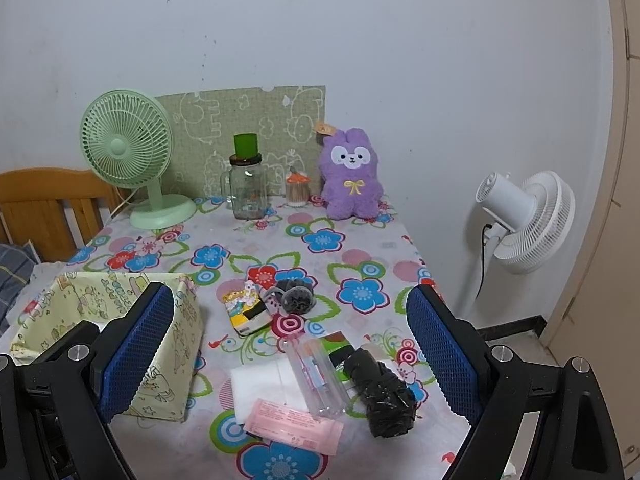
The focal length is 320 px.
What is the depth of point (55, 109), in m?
0.747
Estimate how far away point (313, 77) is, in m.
0.723
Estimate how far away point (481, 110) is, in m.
0.726
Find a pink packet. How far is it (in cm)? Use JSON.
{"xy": [287, 426], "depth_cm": 25.1}
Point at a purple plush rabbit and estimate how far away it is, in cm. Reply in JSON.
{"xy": [352, 190], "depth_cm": 67.5}
